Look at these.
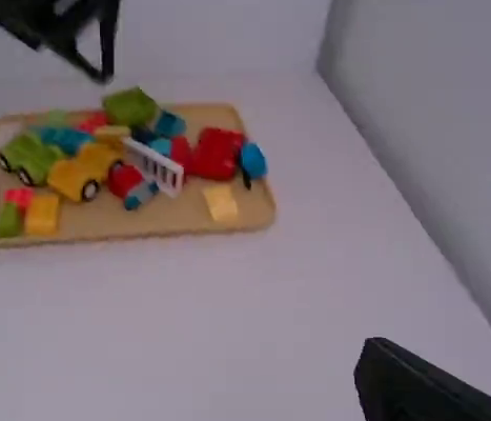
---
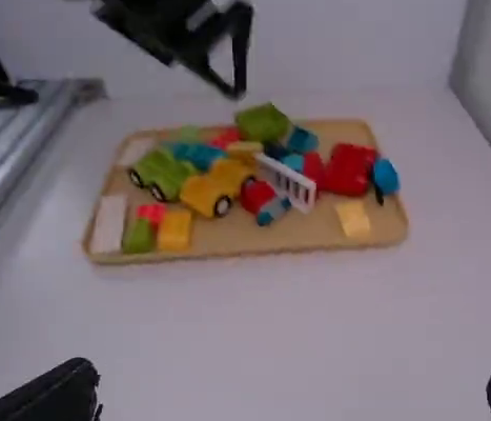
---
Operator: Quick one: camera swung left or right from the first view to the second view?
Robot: Left
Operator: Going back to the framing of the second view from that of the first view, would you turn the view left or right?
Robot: Left
